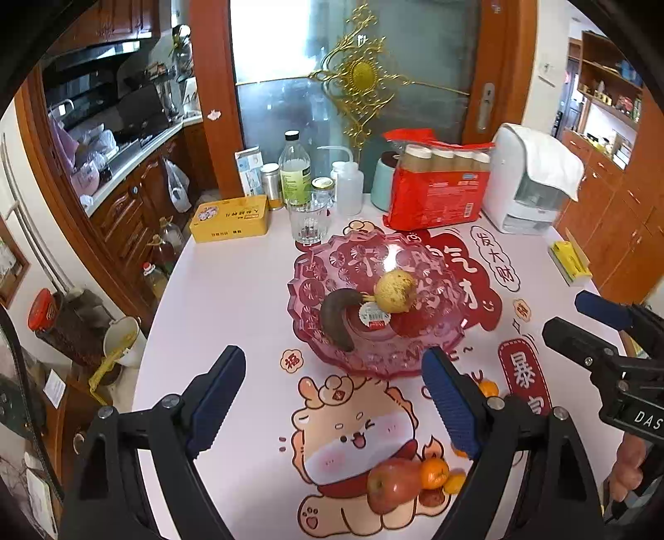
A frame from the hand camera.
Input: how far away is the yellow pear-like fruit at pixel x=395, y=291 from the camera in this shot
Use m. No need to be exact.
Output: 0.38m or so.
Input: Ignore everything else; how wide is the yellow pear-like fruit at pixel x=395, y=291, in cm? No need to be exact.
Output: Close to 7cm.
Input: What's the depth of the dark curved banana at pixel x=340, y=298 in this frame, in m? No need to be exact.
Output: About 0.39m from the camera.
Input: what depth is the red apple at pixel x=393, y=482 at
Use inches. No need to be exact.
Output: 8in from the camera.
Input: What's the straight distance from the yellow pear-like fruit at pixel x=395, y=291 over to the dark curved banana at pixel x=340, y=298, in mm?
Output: I'd say 86mm.
